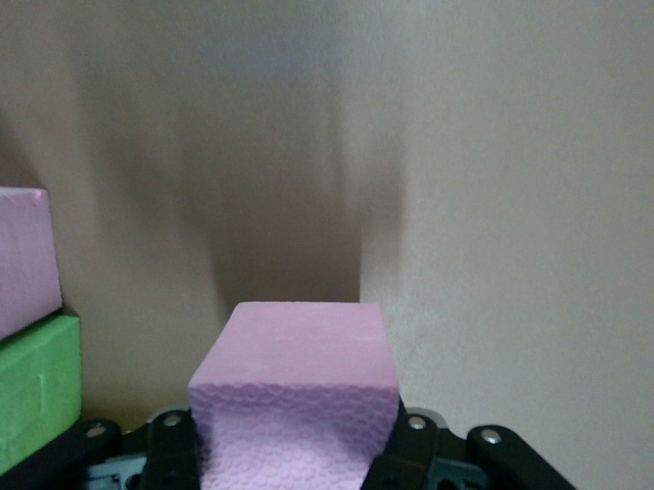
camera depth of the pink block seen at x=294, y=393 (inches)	4.5
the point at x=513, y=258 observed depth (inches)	7.6
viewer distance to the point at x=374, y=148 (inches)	7.1
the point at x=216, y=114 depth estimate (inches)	6.9
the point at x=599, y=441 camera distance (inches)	8.7
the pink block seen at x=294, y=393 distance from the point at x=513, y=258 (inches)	5.2
